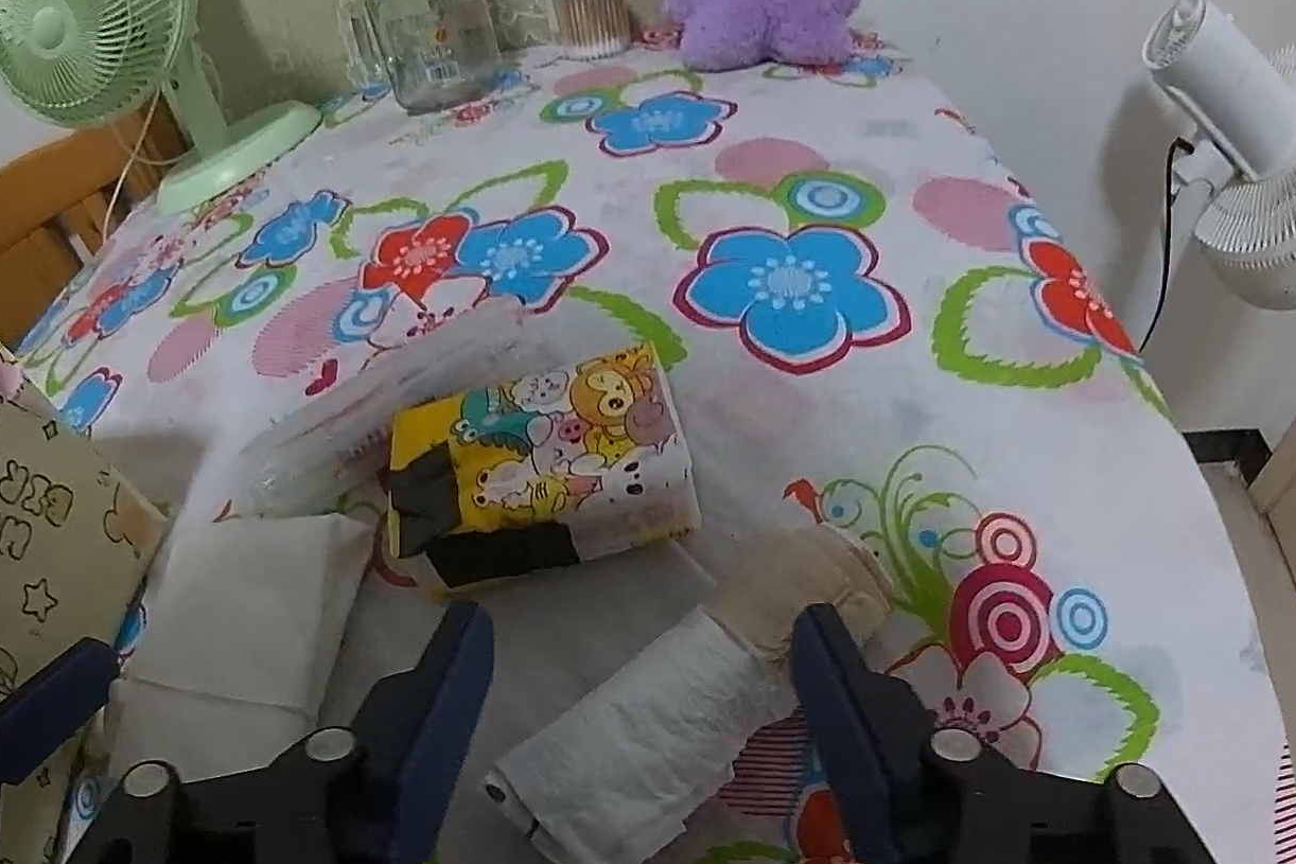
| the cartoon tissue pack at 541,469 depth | 15.5 centimeters. |
